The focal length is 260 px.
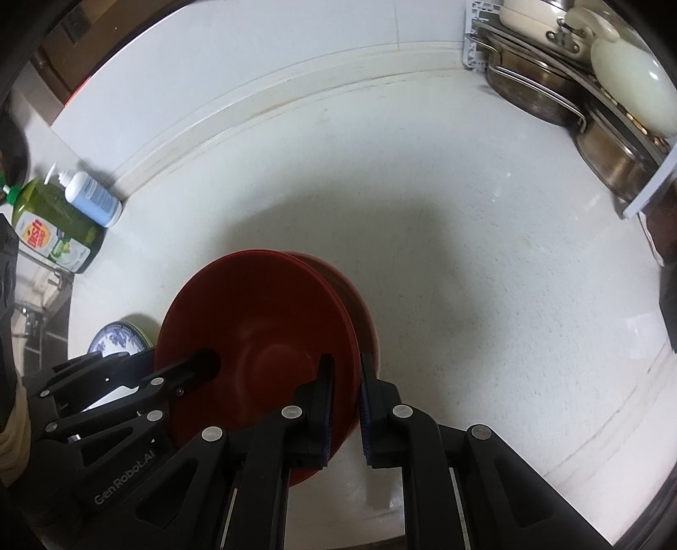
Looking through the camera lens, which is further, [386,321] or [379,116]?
[379,116]

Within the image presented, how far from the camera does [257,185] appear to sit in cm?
26.5

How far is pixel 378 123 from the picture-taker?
0.887 feet

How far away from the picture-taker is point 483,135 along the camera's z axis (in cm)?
24.2

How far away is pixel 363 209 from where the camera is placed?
22.9 cm

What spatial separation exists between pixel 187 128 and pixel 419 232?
377 mm

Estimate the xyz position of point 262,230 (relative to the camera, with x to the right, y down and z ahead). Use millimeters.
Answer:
(-78, -59, 240)

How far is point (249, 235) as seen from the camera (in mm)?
242

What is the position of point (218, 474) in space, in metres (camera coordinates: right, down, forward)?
(-0.033, 0.049, 0.051)

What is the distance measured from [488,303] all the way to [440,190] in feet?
0.382

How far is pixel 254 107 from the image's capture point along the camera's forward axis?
0.311 meters

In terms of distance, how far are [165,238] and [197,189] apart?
0.254 feet

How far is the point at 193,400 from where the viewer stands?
0.395 ft

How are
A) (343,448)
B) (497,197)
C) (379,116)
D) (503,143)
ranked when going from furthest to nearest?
1. (379,116)
2. (503,143)
3. (497,197)
4. (343,448)

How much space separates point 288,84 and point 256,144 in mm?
118

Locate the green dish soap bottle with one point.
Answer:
[55, 229]

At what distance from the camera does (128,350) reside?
0.667 ft

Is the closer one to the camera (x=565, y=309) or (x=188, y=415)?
(x=188, y=415)
